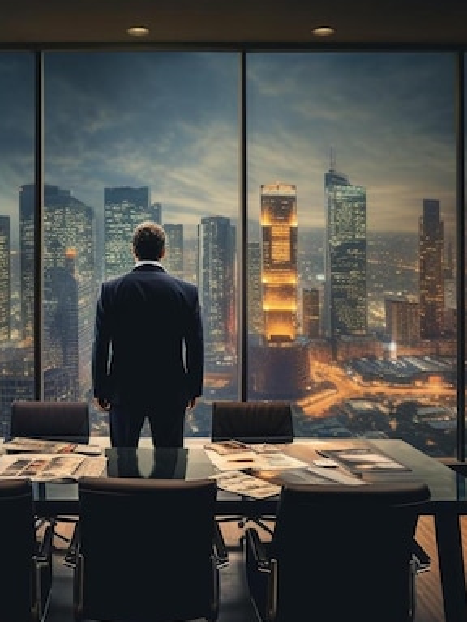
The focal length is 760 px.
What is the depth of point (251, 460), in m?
2.984
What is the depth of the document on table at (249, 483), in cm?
261.3
